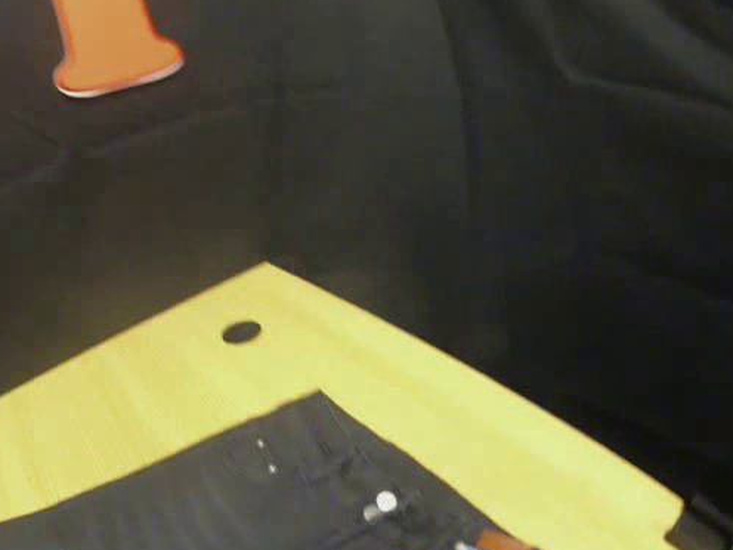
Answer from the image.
distance from camera to the button at 383,504 = 13 inches.
distance from camera to the spot at 62,147 = 18 inches.
distance from camera to the spot at 285,83 = 26 inches.
distance from camera to the spot at 120,441 = 17 inches.
distance from camera to the spot at 417,197 = 33 inches.
distance from camera to the spot at 283,355 = 22 inches.
